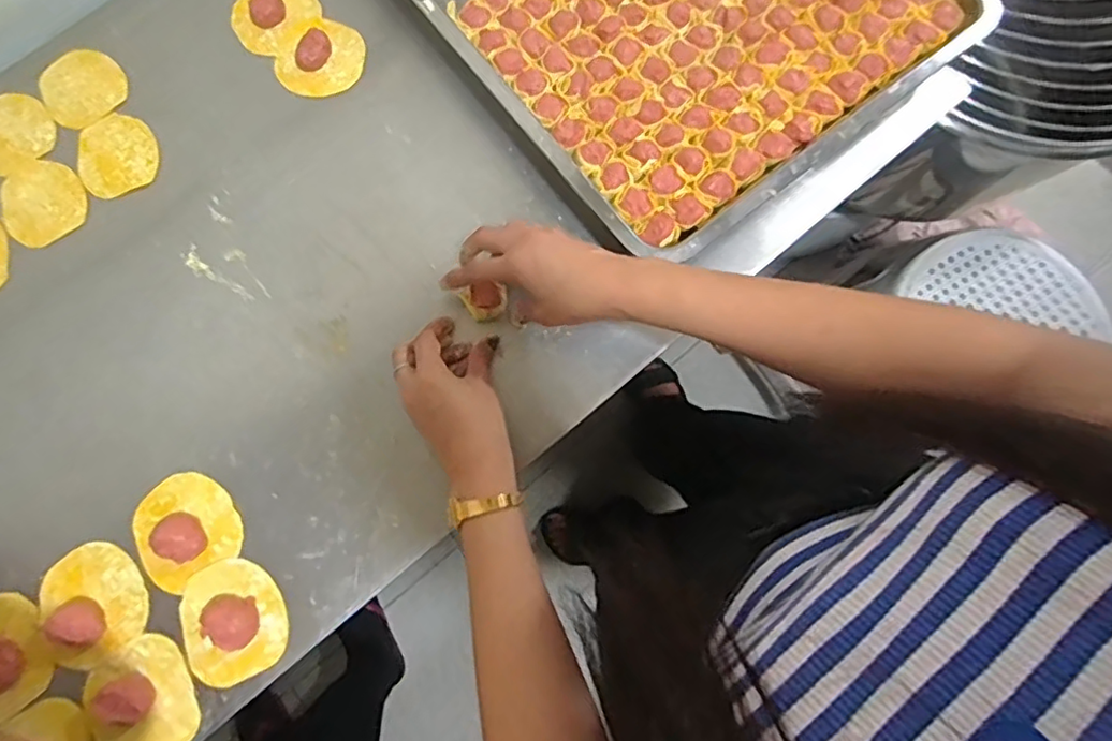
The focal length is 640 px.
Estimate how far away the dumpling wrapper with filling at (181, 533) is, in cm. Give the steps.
Opposite edges: (140, 562), (233, 500)
Physical size ~ 8.8 cm
Apparent size = sqrt((233 - 140)**2 + (562 - 500)**2) = 112 px
Depth = focal length * physical size / apparent size = 640 * 8.8 / 112 = 50.3 cm
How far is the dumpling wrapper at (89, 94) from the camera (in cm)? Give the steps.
Opposite edges: (48, 111), (120, 65)
Physical size ~ 8.3 cm
Apparent size = sqrt((120 - 48)**2 + (111 - 65)**2) = 85 px
Depth = focal length * physical size / apparent size = 640 * 8.3 / 85 = 62.5 cm
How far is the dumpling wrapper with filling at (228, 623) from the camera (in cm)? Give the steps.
Opposite edges: (232, 558), (232, 688)
Physical size ~ 9.8 cm
Apparent size = 688 - 558 = 130 px
Depth = focal length * physical size / apparent size = 640 * 9.8 / 130 = 48.2 cm
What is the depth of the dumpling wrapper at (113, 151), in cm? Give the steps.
Opposite edges: (117, 112), (117, 198)
Physical size ~ 8.0 cm
Apparent size = 198 - 112 = 86 px
Depth = focal length * physical size / apparent size = 640 * 8.0 / 86 = 59.5 cm
